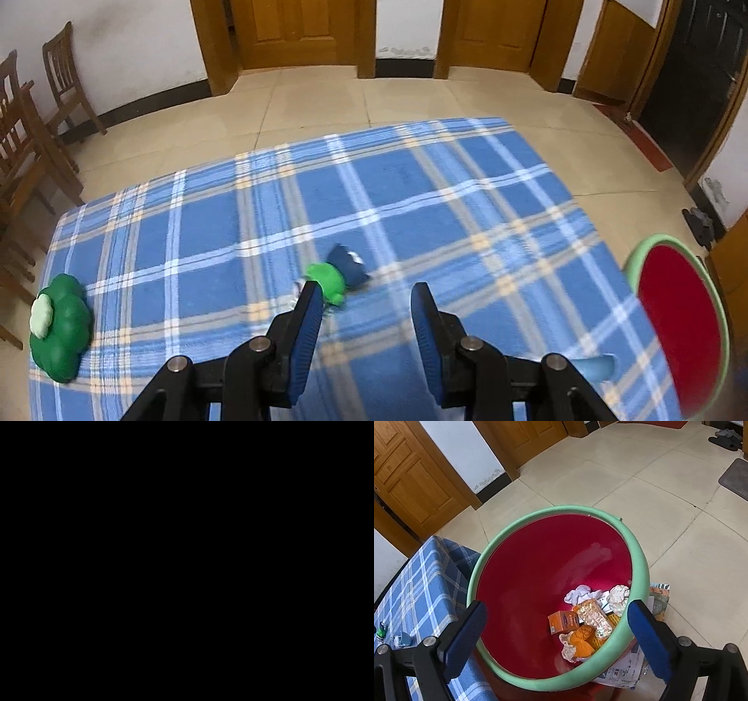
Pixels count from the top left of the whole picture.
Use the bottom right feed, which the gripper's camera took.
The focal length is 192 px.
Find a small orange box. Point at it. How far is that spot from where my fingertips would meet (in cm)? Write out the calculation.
Where the fingertips would meet: at (558, 602), depth ≈ 12.9 cm
Small orange box: at (563, 622), depth ≈ 37.6 cm
Forward = object depth − fingertip depth = 37.6 − 12.9 = 24.7 cm
Right of the fingertips ≈ 1.4 cm
Down from the fingertips ≈ 11.4 cm
Distance = √(forward² + right² + down²) = √(24.7² + 1.4² + 11.4²) = 27.2 cm
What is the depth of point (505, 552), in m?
0.306
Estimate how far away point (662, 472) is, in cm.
100.7
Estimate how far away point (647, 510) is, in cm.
89.0
